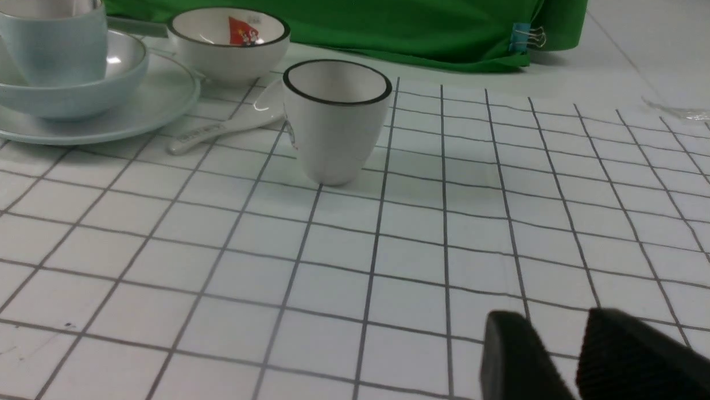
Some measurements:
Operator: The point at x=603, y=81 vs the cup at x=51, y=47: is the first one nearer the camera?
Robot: No.
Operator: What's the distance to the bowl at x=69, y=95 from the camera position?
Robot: Close to 37.7 centimetres.
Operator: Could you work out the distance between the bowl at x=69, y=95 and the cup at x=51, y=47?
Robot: About 3.9 centimetres, straight-line.
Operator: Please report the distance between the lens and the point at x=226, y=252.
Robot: About 33.4 centimetres.
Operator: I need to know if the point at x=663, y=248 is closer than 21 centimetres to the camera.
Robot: No.
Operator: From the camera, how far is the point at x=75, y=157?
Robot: Maybe 39.9 centimetres.
